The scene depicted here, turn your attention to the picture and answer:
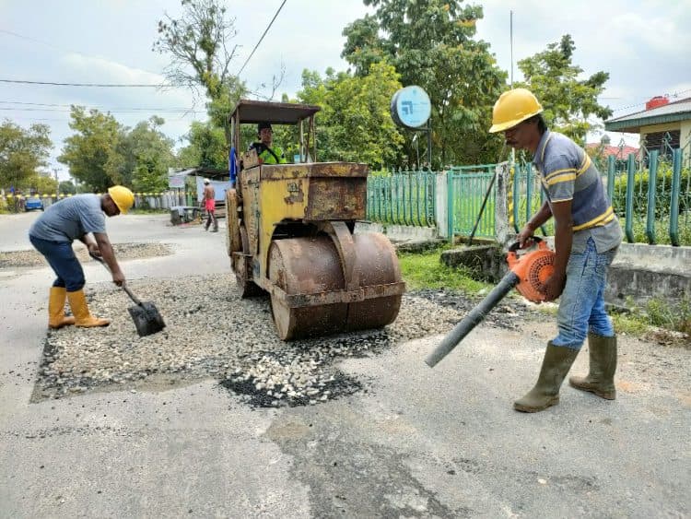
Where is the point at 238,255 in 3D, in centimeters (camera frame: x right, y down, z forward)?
(-137, -5, 643)

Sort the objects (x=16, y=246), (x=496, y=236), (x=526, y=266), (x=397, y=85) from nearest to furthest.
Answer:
1. (x=526, y=266)
2. (x=496, y=236)
3. (x=16, y=246)
4. (x=397, y=85)

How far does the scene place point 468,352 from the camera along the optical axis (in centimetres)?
428

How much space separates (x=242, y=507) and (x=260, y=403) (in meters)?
1.11

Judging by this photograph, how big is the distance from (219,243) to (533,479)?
11770 millimetres

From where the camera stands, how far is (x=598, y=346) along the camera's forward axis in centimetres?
325

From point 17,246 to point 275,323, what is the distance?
1197 cm

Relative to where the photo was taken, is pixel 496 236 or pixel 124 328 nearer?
pixel 124 328

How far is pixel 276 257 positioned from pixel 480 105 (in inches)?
877

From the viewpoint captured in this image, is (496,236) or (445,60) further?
(445,60)

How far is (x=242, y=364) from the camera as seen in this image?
4.10m

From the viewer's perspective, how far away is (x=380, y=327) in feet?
15.8

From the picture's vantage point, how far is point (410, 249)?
901 cm

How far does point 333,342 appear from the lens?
452 cm

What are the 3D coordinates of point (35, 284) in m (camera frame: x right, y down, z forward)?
(-4.96, 0.40, 8.05)

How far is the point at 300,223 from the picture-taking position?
16.3 feet

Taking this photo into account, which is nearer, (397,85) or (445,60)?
(397,85)

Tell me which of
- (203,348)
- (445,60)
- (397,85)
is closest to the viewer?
(203,348)

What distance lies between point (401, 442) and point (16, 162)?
42165mm

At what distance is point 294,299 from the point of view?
4.09 metres

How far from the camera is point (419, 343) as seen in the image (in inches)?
178

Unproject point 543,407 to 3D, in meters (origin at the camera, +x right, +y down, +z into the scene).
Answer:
(1.22, 0.92, 3.12)

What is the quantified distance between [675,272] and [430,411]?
3.35 metres
